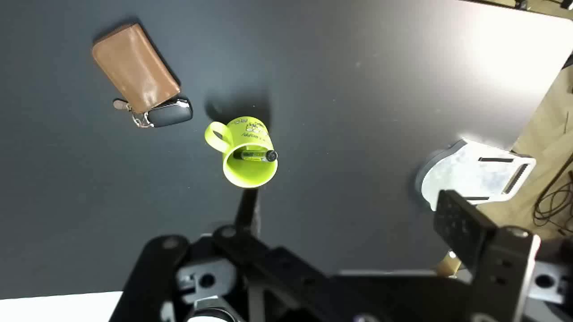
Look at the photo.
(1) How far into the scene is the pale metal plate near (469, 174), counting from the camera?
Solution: In this image, the depth of the pale metal plate near (469, 174) is roughly 0.752 meters.
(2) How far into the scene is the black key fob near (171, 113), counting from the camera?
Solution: In this image, the depth of the black key fob near (171, 113) is roughly 0.535 meters.
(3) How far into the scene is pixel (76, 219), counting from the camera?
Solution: In this image, the depth of pixel (76, 219) is roughly 0.627 meters.
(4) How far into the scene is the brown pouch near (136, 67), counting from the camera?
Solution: In this image, the depth of the brown pouch near (136, 67) is roughly 0.475 meters.
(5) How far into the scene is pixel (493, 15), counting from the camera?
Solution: In this image, the depth of pixel (493, 15) is roughly 0.570 meters.
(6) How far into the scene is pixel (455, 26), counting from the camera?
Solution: In this image, the depth of pixel (455, 26) is roughly 0.566 meters.
